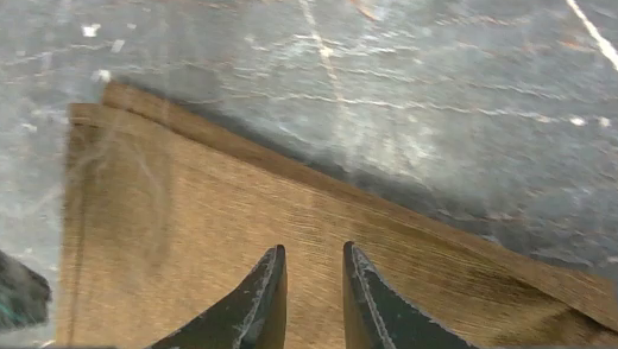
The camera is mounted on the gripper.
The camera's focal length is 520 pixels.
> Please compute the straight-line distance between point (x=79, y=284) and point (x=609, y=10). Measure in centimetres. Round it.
around 27 centimetres
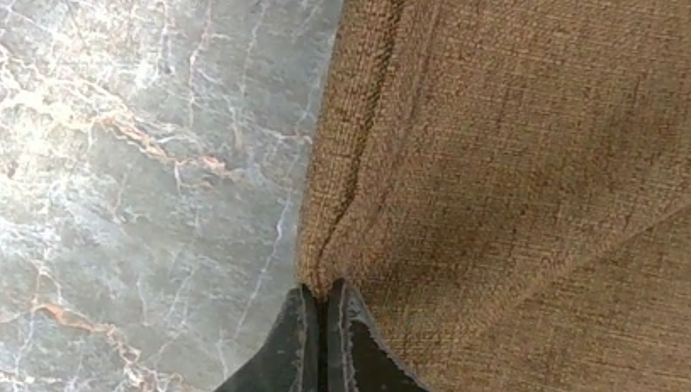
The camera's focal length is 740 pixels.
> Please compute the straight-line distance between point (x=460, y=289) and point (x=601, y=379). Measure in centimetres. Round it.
around 4 centimetres
